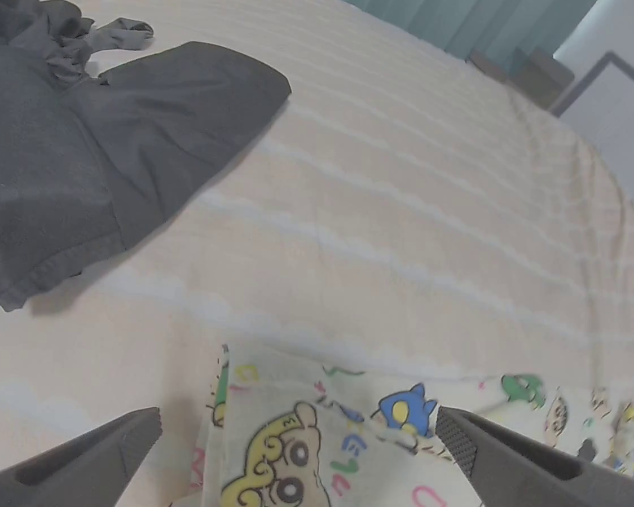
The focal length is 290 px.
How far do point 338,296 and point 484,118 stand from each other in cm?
62.8

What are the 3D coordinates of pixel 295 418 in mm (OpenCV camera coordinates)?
(-7, 60, 96)

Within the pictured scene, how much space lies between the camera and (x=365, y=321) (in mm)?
185

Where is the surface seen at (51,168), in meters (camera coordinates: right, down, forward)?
(-0.119, -0.040, 0.099)

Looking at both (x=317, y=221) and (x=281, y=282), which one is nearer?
(x=281, y=282)

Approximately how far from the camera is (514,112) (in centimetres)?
74.4

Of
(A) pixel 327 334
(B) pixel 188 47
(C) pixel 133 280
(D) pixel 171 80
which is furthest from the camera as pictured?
(B) pixel 188 47

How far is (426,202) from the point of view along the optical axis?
28.5 centimetres

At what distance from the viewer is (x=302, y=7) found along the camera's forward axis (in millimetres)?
577

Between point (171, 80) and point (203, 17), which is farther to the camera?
point (203, 17)

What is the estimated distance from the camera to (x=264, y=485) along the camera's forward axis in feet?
0.251

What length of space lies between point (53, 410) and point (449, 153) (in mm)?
470

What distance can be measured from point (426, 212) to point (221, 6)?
51.6 centimetres

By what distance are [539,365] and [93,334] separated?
13.93 inches

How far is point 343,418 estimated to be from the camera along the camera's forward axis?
111 millimetres

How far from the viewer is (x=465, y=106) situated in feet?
1.852

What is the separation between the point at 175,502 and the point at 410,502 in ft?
0.337

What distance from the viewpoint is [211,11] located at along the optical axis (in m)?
0.395

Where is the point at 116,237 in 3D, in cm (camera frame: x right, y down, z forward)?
(-10.2, -0.9, 13.0)

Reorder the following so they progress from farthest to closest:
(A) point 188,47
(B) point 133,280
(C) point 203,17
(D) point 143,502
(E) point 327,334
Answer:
(C) point 203,17 > (A) point 188,47 > (E) point 327,334 > (B) point 133,280 > (D) point 143,502

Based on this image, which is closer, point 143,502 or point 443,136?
point 143,502

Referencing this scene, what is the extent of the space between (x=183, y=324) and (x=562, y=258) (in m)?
0.503

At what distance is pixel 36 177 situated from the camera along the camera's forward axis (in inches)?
3.64
